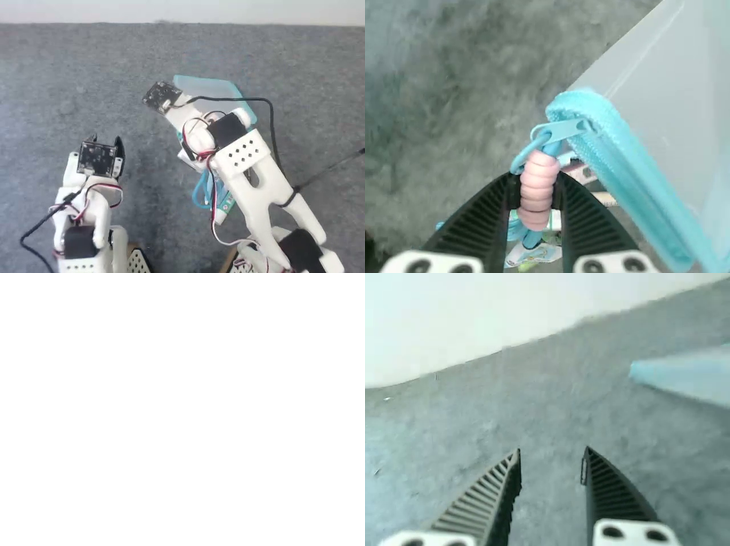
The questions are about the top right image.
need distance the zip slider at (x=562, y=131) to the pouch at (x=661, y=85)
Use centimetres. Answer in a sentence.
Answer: As the crow flies, the zip slider at (x=562, y=131) to the pouch at (x=661, y=85) is 16.0 centimetres.
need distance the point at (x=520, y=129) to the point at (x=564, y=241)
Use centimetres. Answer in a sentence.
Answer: As the crow flies, the point at (x=520, y=129) to the point at (x=564, y=241) is 15.2 centimetres.
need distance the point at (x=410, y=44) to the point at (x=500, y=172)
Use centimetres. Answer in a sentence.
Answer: As the crow flies, the point at (x=410, y=44) to the point at (x=500, y=172) is 13.2 centimetres.
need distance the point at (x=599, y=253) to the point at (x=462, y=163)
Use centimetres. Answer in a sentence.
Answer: As the crow flies, the point at (x=599, y=253) to the point at (x=462, y=163) is 18.0 centimetres.
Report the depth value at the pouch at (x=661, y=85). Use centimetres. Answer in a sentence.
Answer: In camera coordinates, the pouch at (x=661, y=85) has a depth of 23.2 centimetres.
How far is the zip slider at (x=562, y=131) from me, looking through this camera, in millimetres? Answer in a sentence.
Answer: The zip slider at (x=562, y=131) lies at roughly 111 millimetres from the camera.
